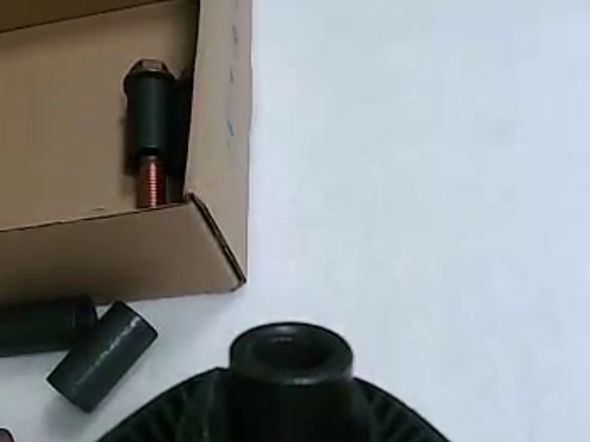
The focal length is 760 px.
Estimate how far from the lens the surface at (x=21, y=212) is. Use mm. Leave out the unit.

300

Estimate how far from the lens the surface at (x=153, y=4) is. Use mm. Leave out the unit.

348

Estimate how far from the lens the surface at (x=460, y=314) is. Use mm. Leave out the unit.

237

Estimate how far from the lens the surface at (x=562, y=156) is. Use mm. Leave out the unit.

261

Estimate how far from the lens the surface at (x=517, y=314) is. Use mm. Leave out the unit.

233

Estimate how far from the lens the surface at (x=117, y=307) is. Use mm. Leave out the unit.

249

